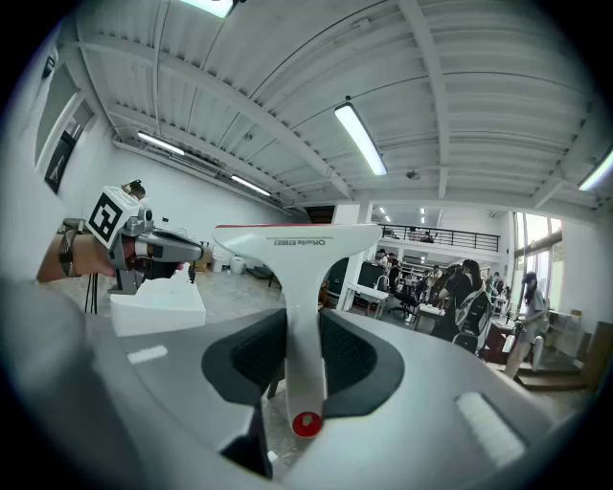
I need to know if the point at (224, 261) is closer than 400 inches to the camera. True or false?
true
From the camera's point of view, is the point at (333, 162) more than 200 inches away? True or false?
false
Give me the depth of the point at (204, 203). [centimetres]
393.8 centimetres
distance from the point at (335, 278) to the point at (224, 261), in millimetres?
3677 millimetres
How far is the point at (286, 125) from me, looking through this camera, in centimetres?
181.0 centimetres
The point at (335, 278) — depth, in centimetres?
354.5 centimetres
